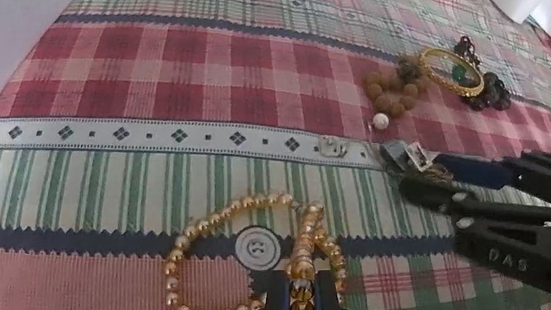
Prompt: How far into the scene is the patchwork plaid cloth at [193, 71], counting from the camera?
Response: 22.1 cm

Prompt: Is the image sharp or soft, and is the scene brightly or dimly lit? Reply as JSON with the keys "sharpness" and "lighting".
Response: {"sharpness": "soft", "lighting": "bright"}

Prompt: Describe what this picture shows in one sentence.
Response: Black gripper parts and several pieces of beaded and gold-coloured jewellery are seen over a patchwork-patterned cloth with plaid and striped sections.

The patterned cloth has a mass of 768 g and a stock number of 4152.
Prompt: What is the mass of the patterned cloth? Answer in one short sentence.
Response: The patterned cloth has a mass of 768 g.

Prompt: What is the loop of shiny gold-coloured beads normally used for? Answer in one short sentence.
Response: It is normally worn as jewellery.

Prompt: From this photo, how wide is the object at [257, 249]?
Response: 2.3 cm

